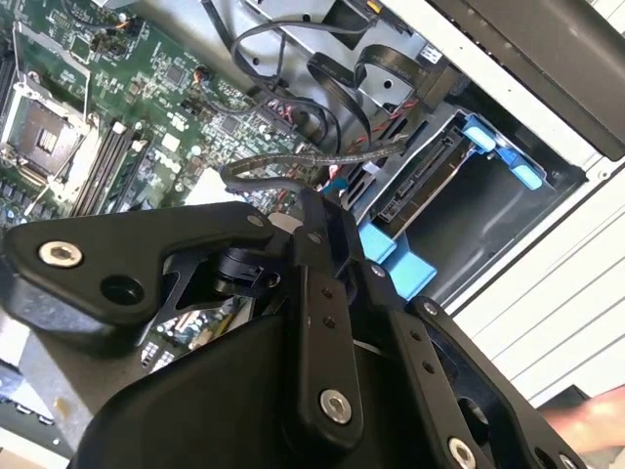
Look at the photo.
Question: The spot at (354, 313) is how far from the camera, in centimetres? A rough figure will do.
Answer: Approximately 11 centimetres

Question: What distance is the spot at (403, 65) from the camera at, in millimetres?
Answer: Approximately 134 millimetres

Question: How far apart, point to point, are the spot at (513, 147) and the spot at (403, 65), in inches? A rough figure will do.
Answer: Approximately 3 inches

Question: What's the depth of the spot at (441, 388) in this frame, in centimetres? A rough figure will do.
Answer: Approximately 8 centimetres

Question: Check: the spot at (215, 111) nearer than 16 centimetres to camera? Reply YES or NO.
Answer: NO

